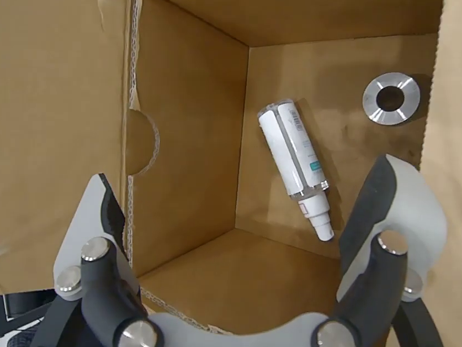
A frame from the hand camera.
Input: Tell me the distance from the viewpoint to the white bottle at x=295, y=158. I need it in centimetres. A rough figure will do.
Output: 25 cm.
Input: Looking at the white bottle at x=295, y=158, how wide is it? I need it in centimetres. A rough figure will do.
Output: 4 cm.
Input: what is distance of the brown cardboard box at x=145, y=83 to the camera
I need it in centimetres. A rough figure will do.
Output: 22 cm.
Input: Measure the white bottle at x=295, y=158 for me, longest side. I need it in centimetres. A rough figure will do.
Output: 14 cm.
